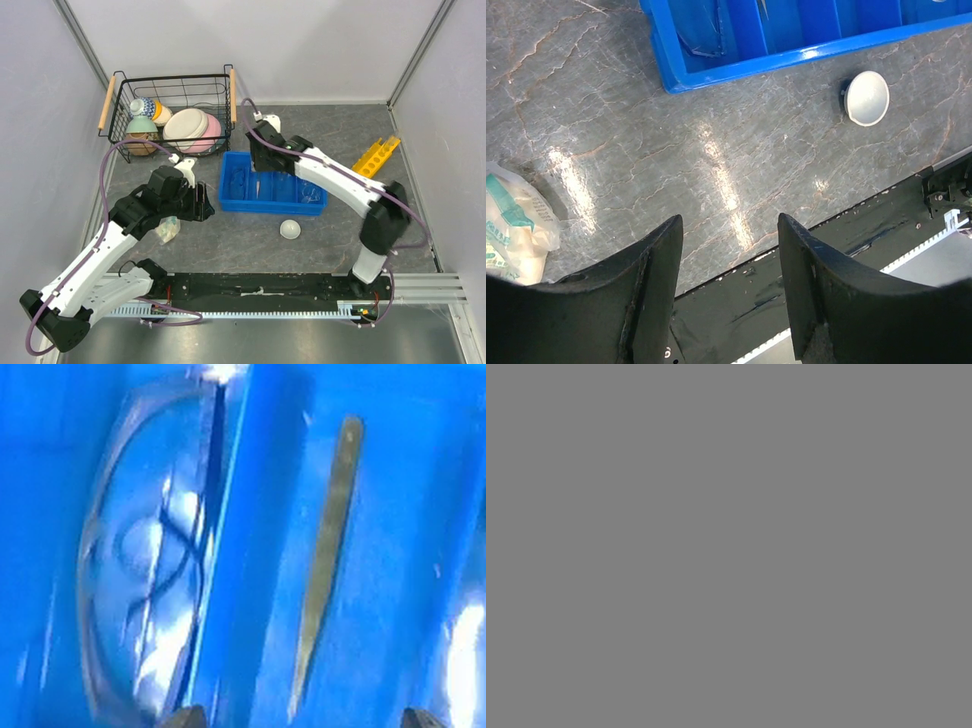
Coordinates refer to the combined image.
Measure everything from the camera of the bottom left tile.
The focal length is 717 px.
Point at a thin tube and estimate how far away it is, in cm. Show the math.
Location: (327, 569)
Endpoints: (294, 712), (356, 417)
Apparent size = sqrt((356 - 294)^2 + (712 - 417)^2) = 301 px
Actual size ≈ 12.6 cm
Distance from the camera = focal length * actual size / apparent size = 717 * 12.6 / 301 = 30.0 cm
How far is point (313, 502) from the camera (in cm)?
29.6
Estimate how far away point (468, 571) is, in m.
0.296
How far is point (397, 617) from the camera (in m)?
0.300
